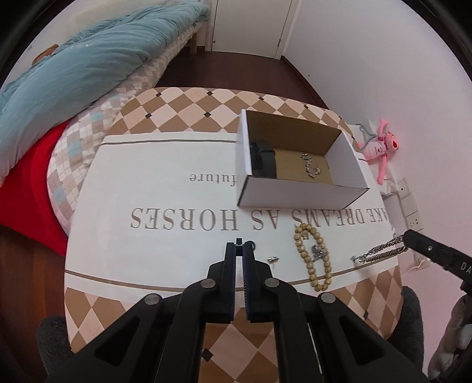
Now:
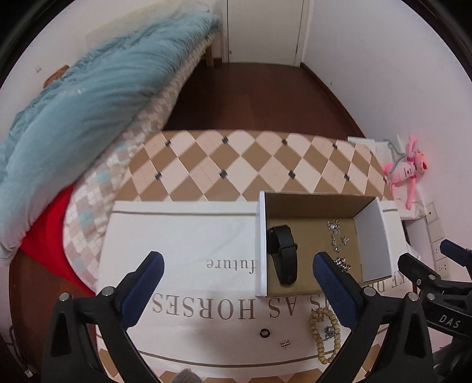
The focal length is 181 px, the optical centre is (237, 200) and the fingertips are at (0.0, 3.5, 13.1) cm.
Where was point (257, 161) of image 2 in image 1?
[238, 108]
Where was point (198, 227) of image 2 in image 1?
[183, 150]
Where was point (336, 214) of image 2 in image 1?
[309, 150]
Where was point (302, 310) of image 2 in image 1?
[285, 224]
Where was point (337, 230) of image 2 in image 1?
[310, 161]
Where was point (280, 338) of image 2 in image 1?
[266, 253]
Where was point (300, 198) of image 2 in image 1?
[276, 119]
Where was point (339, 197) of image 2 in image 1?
[311, 125]
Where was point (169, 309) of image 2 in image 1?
[148, 223]
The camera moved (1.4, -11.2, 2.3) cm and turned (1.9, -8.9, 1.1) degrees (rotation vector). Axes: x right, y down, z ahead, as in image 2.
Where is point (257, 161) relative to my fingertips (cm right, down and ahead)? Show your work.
Match in image 1: (238, 108)
Lens distortion: too large to triangulate
Estimated depth ≈ 32.6 cm
Right of the camera ≈ 3.8 cm
Down from the camera ≈ -7.2 cm
Offset = (right, down, depth) - fingertips = (3.8, -7.2, 32.6) - (0.0, 3.5, 13.1) = (3.8, -10.7, 19.5) cm
Is that point where the fingertips would close? no
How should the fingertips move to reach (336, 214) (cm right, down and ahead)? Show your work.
Match in image 1: (309, 150)
Lens distortion: too large to triangulate
Estimated depth ≈ 25.8 cm
Right of the camera ≈ 15.9 cm
Down from the camera ≈ 2.2 cm
Offset = (right, down, depth) - fingertips = (15.9, 2.2, 25.8) - (0.0, 3.5, 13.1) = (15.9, -1.3, 12.7) cm
Is that point where the fingertips would close? no
